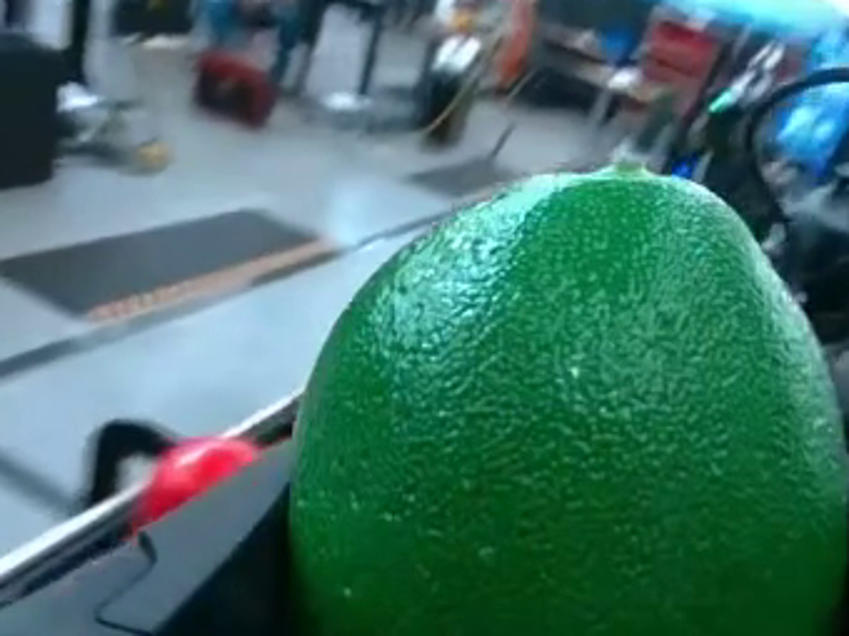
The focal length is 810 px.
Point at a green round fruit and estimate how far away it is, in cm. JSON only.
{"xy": [565, 457], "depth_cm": 7.3}
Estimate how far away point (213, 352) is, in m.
2.597
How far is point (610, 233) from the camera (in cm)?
8.1
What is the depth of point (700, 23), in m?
5.039
